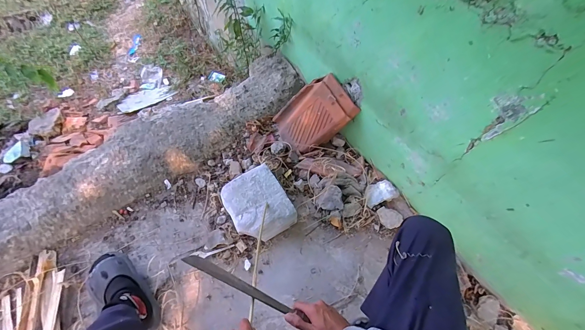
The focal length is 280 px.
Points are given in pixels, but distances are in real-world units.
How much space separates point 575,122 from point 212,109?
1.102 meters

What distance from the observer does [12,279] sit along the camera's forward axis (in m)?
0.876

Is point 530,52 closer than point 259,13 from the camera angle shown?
Yes

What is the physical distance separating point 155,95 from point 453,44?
1859mm

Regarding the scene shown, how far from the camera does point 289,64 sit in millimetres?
1269

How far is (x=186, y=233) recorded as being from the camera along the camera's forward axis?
98.2 cm

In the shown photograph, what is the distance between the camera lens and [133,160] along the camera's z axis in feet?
3.418

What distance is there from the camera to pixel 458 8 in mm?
590

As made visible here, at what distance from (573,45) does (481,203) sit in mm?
421

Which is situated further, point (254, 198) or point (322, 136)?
point (322, 136)

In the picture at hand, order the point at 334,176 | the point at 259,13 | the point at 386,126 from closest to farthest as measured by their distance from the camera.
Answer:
the point at 386,126 < the point at 334,176 < the point at 259,13

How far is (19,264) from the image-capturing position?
884 millimetres

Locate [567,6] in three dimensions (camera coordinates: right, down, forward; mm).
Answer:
(454, -261, 464)

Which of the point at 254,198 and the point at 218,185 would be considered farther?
the point at 218,185

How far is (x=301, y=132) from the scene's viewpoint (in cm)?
112.8

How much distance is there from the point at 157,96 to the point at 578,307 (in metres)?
2.190

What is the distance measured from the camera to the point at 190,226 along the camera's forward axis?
995 mm

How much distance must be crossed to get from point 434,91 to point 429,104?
0.039 m

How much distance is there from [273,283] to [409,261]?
0.482 m

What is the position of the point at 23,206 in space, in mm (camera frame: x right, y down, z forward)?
(-888, 136, 928)

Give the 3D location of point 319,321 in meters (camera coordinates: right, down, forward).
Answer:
(0.057, 0.328, 0.589)

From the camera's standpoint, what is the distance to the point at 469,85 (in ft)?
2.100

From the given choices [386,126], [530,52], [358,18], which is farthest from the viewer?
[386,126]
